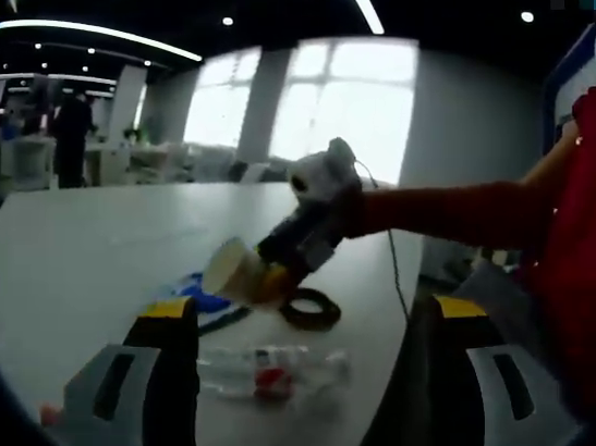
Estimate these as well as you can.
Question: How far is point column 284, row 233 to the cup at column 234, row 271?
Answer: Close to 3.9 inches.

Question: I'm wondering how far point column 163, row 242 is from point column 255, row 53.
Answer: I get 149.1 inches.

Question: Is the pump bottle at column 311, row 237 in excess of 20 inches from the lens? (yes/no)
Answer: No pump bottle in view, so I can't say.

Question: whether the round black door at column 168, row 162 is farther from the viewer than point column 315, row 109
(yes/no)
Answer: I can't tell, because I don't see any round black door.

